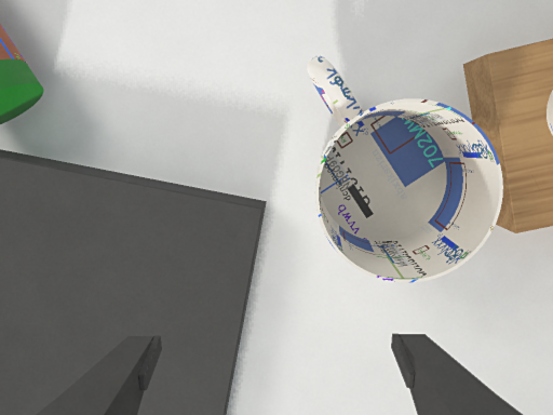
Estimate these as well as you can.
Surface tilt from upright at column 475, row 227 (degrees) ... 2
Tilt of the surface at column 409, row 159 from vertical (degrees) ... 90
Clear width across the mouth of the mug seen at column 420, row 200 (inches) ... 3.2
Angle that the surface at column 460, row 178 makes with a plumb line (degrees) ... 4
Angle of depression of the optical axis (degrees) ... 81
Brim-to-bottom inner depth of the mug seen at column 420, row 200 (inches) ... 2.5
